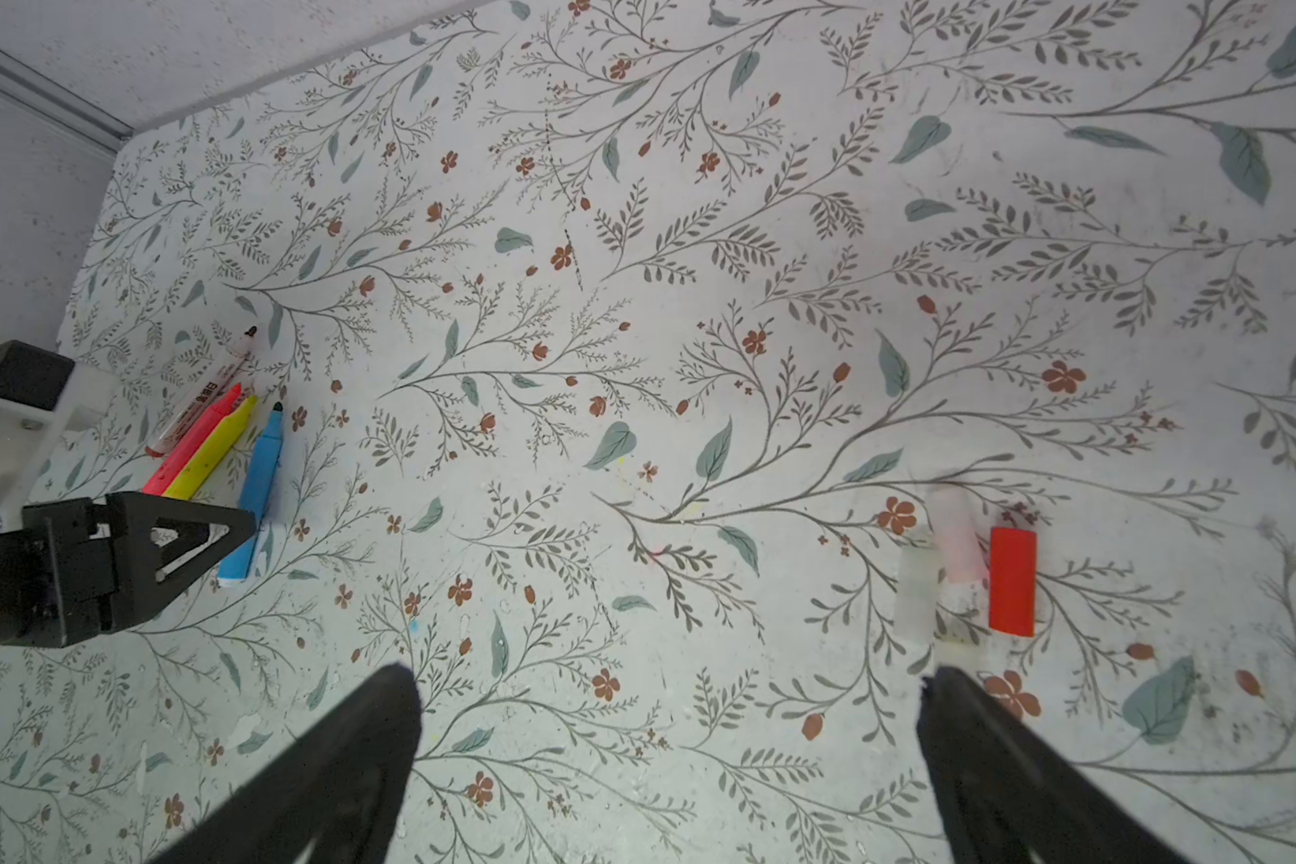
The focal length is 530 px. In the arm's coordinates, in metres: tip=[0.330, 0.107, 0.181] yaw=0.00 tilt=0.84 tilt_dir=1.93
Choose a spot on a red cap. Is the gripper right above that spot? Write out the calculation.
Red cap: at (1014, 581)
Spot straight below the gripper: (800, 621)
Error right in the image: about 0.086 m
Error up in the image: about 0.017 m
Image right, in the arm's axes = (cos(yaw), sin(yaw)) = (cos(0.00), sin(0.00)) = (1.000, 0.000)
Image up, in the arm's axes = (-sin(yaw), cos(yaw)) = (0.000, 1.000)
Move = error right * image right + error up * image up = 0.086 * (1.000, 0.000) + 0.017 * (0.000, 1.000) = (0.086, 0.017) m
Goal = tip + move = (0.330, 0.107) + (0.086, 0.017) = (0.416, 0.124) m
Distance to move = sqrt(0.086^2 + 0.017^2) = 0.088 m
Lined up (within 0.02 m)? 0.088 >= 0.02, so no
